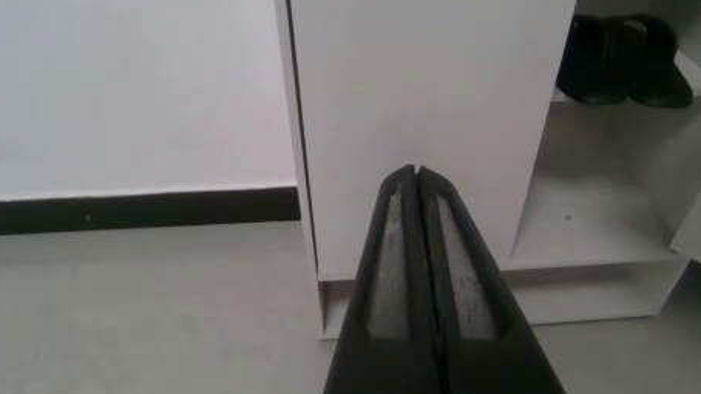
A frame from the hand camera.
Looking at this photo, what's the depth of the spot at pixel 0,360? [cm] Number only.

66.5

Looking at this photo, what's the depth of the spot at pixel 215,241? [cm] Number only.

79.0

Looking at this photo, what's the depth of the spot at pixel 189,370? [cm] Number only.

64.1

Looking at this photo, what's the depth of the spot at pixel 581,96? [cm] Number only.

48.6

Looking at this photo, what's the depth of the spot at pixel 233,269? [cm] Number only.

75.3

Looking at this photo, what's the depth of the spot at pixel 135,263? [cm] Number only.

76.6

